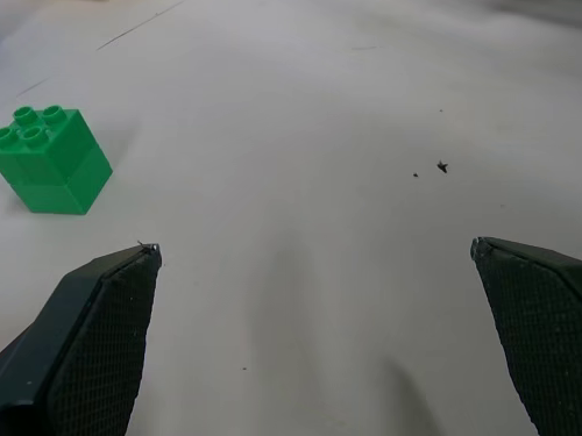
Question: I need the actual distance from the point at (227,376) to the point at (201,267), not the on-screen one.
Answer: 0.047 meters

Question: What depth does the camera see the point at (51,128) at?
Answer: 0.194 meters

Question: How far does the camera sit from the point at (91,138)?
Answer: 0.208 meters

Question: In this picture, how far from the camera is the point at (227,376)?
Answer: 0.139 meters

Question: What distance separates the point at (51,128) from the point at (488,142)?
Answer: 0.185 meters

Question: quick check: the point at (558,288) or the point at (201,267) closer to cam?
Answer: The point at (558,288)

